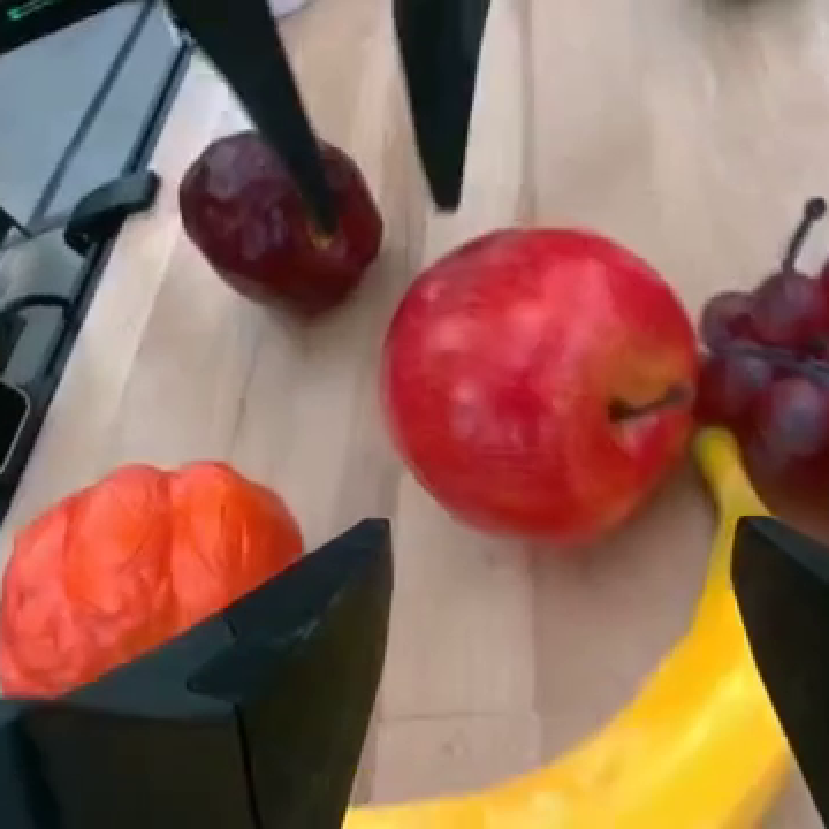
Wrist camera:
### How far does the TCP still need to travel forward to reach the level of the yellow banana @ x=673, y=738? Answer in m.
0.020

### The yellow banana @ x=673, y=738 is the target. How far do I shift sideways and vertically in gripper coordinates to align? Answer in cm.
2.6 right / 5.5 down

